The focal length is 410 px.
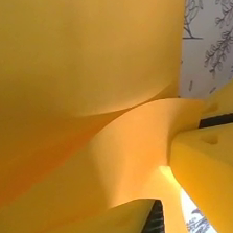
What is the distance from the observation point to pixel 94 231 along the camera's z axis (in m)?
0.079

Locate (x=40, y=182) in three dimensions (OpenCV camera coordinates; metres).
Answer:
(-0.016, 0.014, 0.098)

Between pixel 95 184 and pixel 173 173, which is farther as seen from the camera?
pixel 173 173

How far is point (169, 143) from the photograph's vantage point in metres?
0.127

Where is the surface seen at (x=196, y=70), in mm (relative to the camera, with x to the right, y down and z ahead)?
(27, -15, 134)

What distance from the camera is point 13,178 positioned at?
93 millimetres

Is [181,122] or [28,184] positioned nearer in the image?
[28,184]

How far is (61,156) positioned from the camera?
10.1 centimetres

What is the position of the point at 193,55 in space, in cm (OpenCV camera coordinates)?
(2.5, -2.0, 13.0)

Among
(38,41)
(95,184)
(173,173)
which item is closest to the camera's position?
(38,41)

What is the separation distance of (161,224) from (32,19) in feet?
0.177

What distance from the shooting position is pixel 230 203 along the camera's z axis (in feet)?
0.355

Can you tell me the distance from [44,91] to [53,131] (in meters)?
0.010

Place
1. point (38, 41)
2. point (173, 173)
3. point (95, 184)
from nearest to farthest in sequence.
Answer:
point (38, 41)
point (95, 184)
point (173, 173)

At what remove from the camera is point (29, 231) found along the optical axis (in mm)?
99

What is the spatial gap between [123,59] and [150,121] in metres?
0.022

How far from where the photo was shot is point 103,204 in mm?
112

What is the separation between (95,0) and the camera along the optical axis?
9.1 cm

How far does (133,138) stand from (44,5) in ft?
0.153

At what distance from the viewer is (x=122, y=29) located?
101mm

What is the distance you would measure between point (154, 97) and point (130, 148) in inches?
0.65
